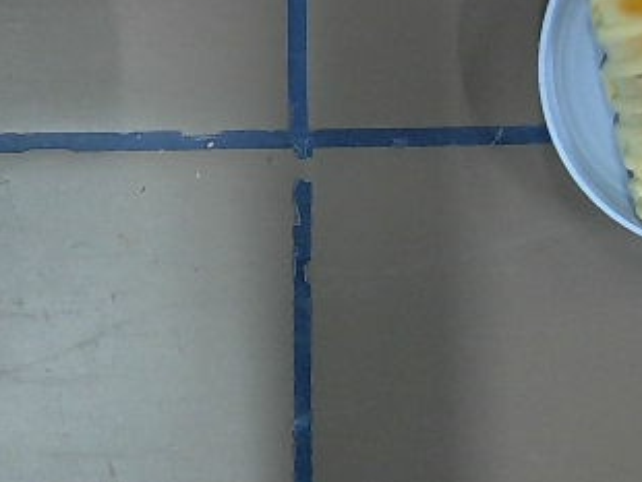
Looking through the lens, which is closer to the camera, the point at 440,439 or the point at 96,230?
the point at 96,230

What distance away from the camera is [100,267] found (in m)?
0.507

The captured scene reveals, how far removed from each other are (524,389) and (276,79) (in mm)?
219

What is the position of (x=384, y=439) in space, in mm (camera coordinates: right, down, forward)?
(34, 109, 543)

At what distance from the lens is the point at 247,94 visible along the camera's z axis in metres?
0.500

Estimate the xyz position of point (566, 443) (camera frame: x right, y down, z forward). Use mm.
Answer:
(135, 112, 556)

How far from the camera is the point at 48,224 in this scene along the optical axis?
19.68 inches

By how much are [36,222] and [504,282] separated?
254 mm

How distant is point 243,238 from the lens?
51.4cm

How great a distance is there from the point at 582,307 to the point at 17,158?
316 mm

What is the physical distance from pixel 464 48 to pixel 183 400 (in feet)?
0.794

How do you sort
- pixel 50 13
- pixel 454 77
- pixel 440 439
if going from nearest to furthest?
pixel 50 13 < pixel 454 77 < pixel 440 439

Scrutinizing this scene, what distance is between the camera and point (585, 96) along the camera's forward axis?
514 millimetres

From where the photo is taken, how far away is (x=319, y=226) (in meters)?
0.518

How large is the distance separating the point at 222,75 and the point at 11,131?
4.51 inches

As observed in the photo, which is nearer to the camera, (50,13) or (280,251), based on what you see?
(50,13)

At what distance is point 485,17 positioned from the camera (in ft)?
1.668

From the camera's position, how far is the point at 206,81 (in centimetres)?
49.6

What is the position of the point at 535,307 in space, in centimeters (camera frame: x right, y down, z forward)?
(11.6, 3.6, 54.0)

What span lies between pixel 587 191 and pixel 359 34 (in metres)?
0.142

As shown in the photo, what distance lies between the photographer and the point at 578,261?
53.8 centimetres

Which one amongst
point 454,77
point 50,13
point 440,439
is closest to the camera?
point 50,13

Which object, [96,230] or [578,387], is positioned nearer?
[96,230]
